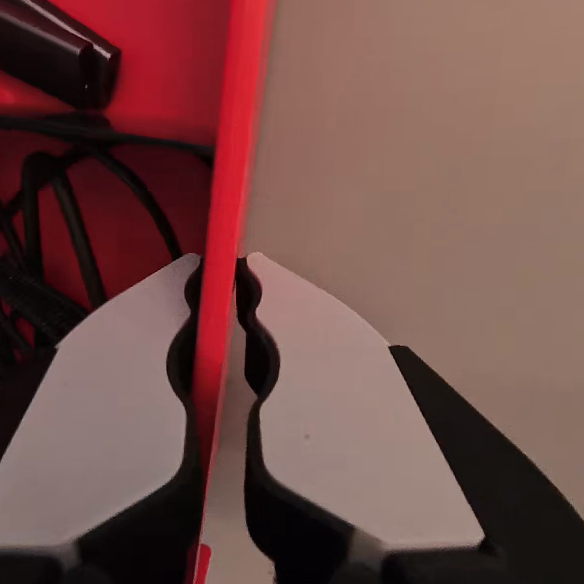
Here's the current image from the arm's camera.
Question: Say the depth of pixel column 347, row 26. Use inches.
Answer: 6.5 inches

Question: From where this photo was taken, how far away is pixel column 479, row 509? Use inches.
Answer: 2.8 inches

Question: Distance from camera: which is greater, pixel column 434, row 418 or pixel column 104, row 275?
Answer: Pixel column 104, row 275

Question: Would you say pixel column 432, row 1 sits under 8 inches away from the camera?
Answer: Yep

